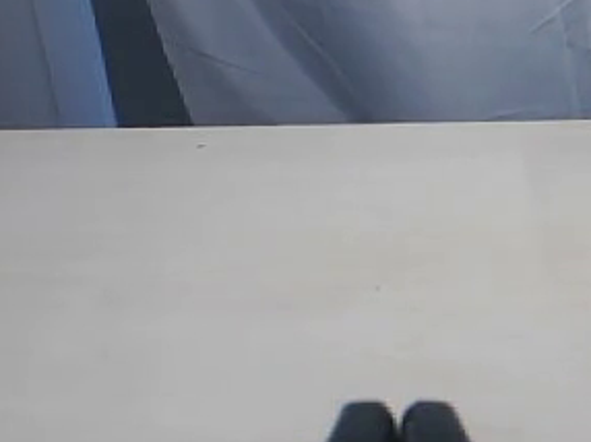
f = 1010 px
Out of the surface at x=234, y=337 and the surface at x=108, y=9, which one is the farther away?

the surface at x=108, y=9

From where this photo was taken, how far away is the surface at x=296, y=319?

49.5 centimetres

is the surface at x=56, y=32 closer than 200 centimetres to the camera

yes

Camera-to-surface at x=158, y=50 range?

108.6 centimetres

Find the depth of the surface at x=207, y=401.

44.5 centimetres

